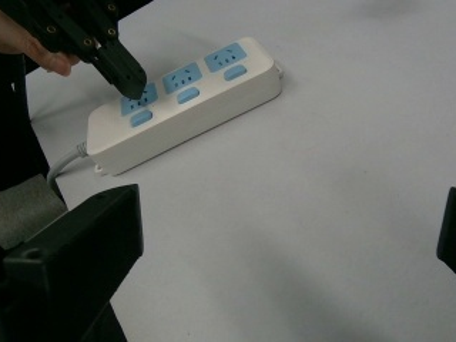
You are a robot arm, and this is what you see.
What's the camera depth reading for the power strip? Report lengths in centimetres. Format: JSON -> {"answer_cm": 24.6}
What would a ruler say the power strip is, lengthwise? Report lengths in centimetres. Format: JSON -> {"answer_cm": 16.4}
